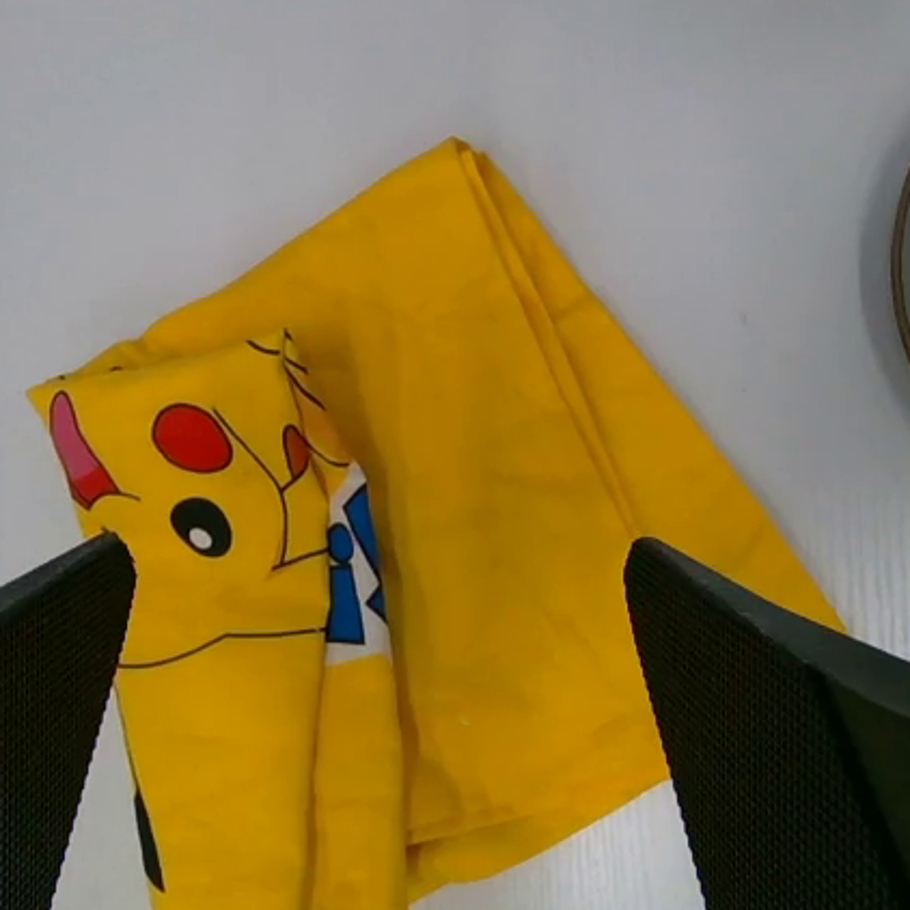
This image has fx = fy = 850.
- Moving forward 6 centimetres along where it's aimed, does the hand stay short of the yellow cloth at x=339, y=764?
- no
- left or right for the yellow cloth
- left
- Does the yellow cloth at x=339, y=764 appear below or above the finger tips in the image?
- below
